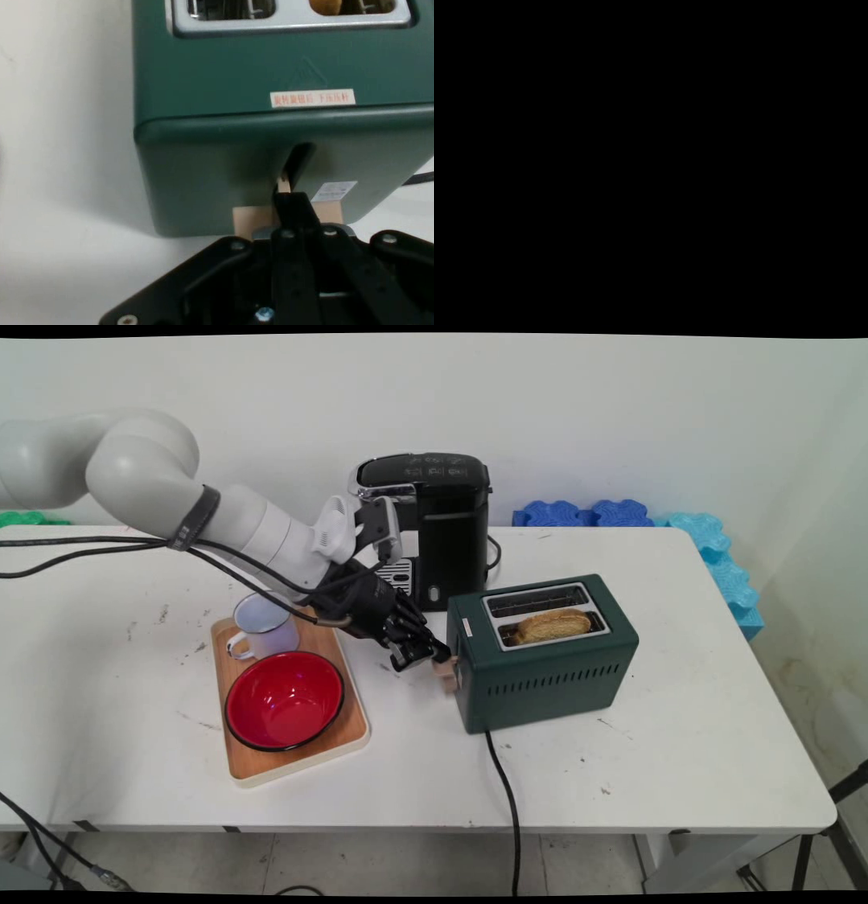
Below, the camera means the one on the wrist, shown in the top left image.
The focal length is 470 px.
camera to the spot at pixel (300, 257) distance pls
In cm, please.

13.0

How far is the wooden lever seen at (247, 219) from where the picture was taken? In cm, please.

23.1

depth check: the spot at pixel (346, 237) vs the dark green two-slot toaster seen at (277, 133), which is farther

dark green two-slot toaster seen at (277, 133)

Tell me the distance between the dark green two-slot toaster seen at (277, 133) and the spot at pixel (28, 109). In cm, please.

23.4

Can you tell me which is farther away, the spot at pixel (174, 25) or the spot at pixel (28, 109)?

spot at pixel (28, 109)

